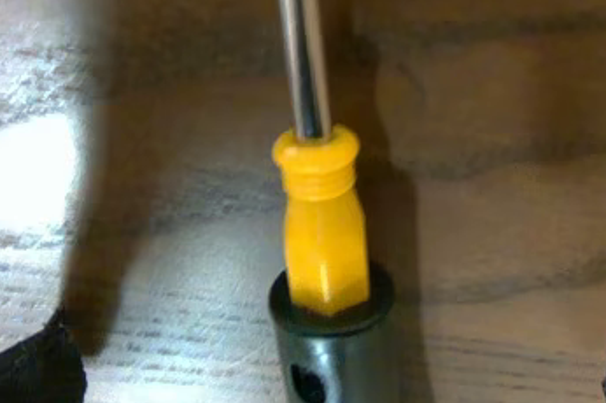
Tell me the gap between the fingertips and the yellow-and-black stubby screwdriver. Report lengths in mm. A rough figure will do. Leave out the unit.
23
